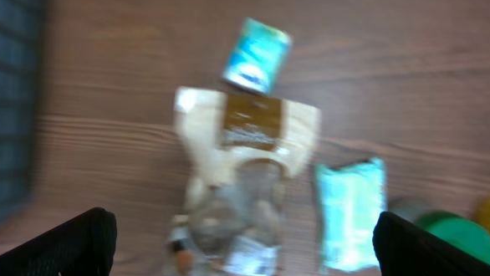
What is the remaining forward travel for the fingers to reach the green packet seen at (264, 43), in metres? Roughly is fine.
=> The green packet seen at (264, 43): 0.24 m.
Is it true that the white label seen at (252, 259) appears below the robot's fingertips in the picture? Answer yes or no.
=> Yes.
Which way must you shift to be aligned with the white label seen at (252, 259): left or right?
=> Pretty sure it's right.
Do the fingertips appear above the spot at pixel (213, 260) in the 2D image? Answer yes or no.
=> Yes.
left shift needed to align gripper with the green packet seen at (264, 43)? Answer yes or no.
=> no
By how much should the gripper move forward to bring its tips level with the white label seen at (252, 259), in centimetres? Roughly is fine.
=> 13 cm in the pointing direction.
